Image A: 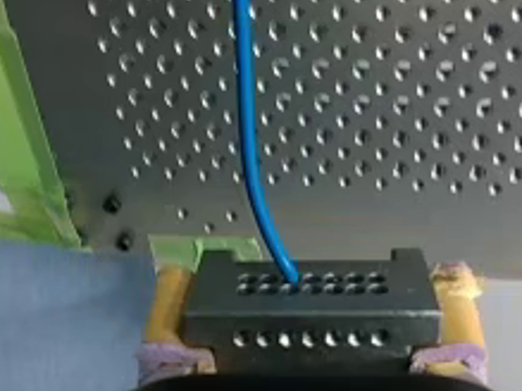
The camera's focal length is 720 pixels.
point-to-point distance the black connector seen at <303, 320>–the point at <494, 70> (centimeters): 25.9
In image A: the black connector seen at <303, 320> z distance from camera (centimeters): 11.0
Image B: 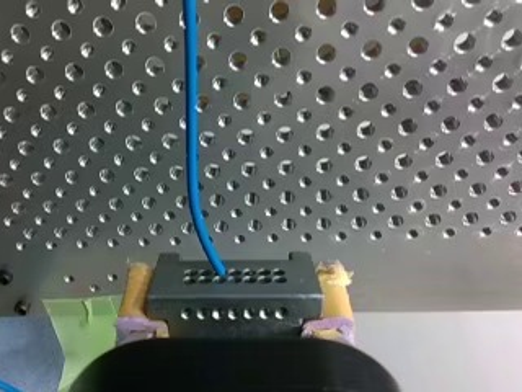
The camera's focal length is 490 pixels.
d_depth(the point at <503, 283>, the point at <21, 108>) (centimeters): 6.5
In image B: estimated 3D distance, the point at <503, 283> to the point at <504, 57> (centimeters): 14.7
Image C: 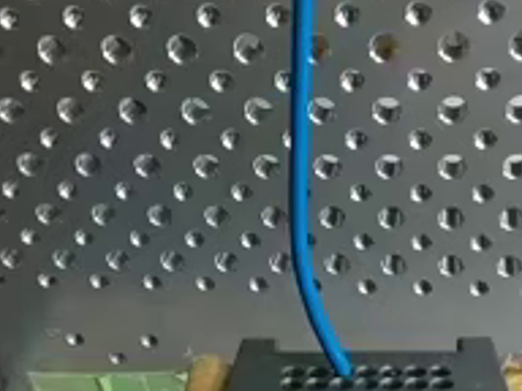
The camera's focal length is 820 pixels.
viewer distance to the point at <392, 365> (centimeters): 11.0
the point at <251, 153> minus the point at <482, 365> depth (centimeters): 15.9
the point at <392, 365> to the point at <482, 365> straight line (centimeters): 1.2
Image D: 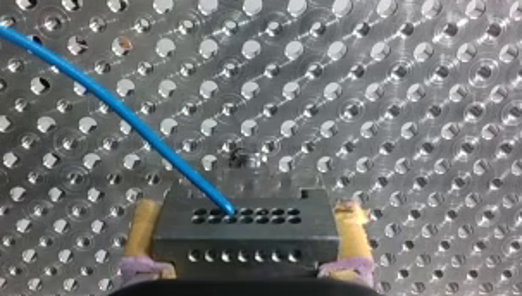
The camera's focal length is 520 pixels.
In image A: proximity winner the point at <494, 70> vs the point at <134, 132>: point at <494, 70>
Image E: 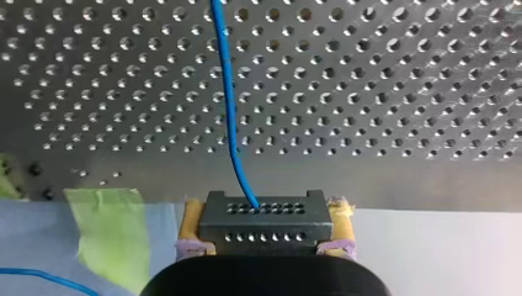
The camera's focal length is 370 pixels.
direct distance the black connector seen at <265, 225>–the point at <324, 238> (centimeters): 1.9
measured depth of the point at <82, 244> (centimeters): 37.3
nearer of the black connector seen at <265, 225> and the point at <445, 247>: black connector seen at <265, 225>
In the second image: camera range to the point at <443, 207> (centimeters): 27.7
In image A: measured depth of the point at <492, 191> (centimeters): 37.6
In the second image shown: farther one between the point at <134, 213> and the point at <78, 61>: point at <134, 213>
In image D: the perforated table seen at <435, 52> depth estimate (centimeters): 24.5
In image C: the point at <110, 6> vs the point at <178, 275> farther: point at <178, 275>
